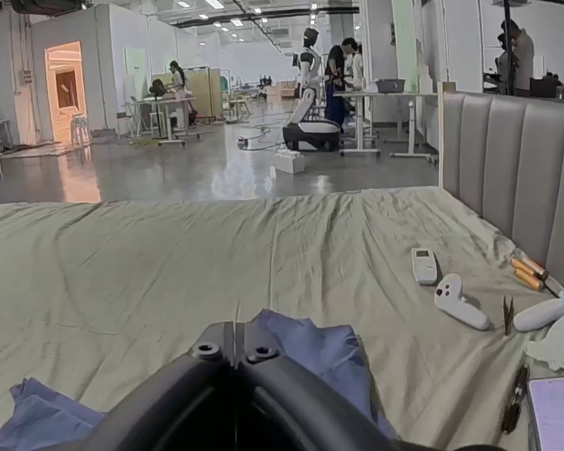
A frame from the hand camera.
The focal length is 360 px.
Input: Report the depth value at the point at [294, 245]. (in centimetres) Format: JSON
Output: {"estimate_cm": 90.9}
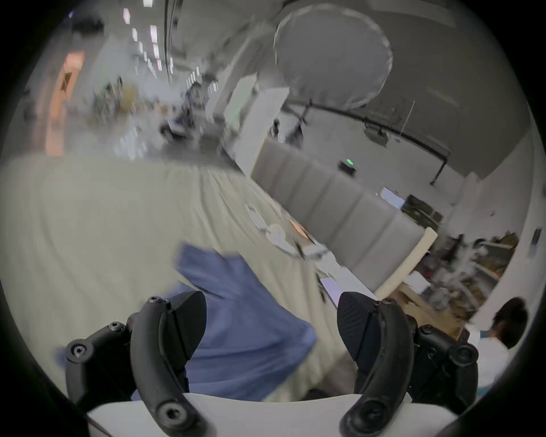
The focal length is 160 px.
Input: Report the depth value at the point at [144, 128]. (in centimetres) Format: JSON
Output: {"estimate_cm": 287.5}
